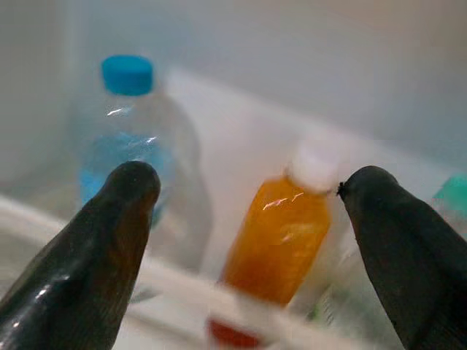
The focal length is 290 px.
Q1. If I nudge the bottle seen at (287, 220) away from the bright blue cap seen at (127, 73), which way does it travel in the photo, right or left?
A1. right

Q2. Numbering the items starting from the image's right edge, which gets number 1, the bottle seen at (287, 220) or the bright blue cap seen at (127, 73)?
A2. the bottle

